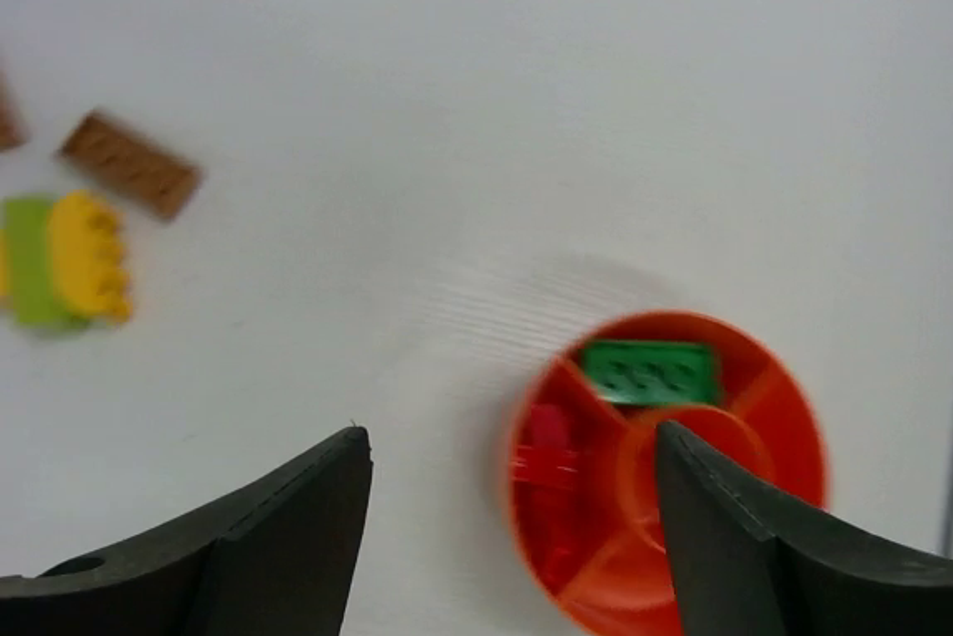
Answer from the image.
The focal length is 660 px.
required jaw opening for the brown lego seen at (123,158)	3.1 cm.
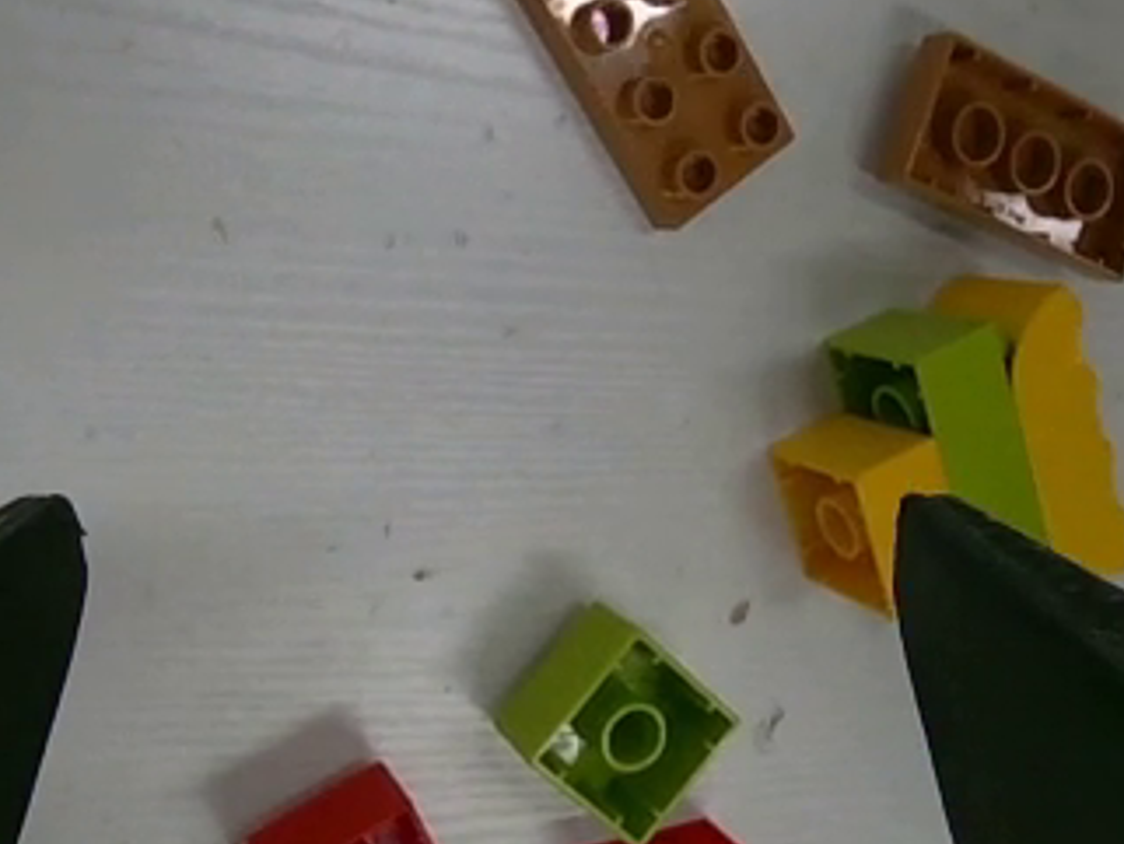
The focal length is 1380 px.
required jaw opening for the green brick seen at (618,726)	3.6 cm.
